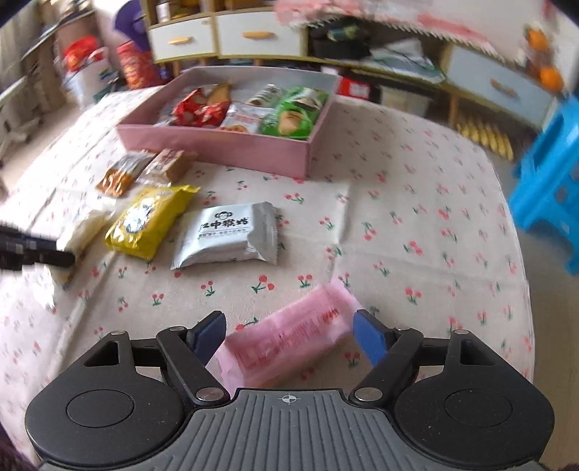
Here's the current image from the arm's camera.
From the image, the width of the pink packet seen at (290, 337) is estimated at 0.033 meters.
